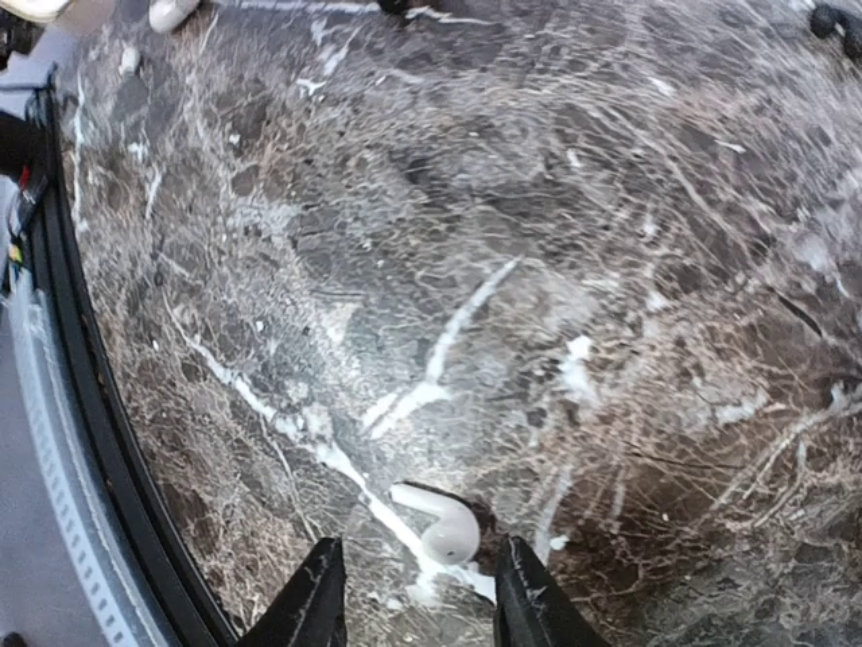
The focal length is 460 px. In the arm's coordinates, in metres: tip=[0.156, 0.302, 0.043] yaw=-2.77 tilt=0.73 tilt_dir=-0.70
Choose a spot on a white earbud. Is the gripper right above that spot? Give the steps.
White earbud: at (450, 539)
Spot straight below the gripper: (465, 525)
Gap right in the picture ≈ -0.005 m
Gap up in the picture ≈ -0.005 m
Picture right, in the arm's axes = (cos(yaw), sin(yaw)) = (cos(-2.77), sin(-2.77)) = (-0.932, -0.363)
Picture up, in the arm's axes = (-sin(yaw), cos(yaw)) = (0.363, -0.932)
Move = gap right × picture right + gap up × picture up = -0.005 × (-0.932, -0.363) + (-0.005) × (0.363, -0.932) = (0.003, 0.006) m
Goal = tip + move = (0.156, 0.302) + (0.003, 0.006) = (0.159, 0.308) m
Distance to move = √(0.003² + 0.006²) = 0.007 m
Lined up (within 0.02 m)? 0.007 < 0.02, so yes
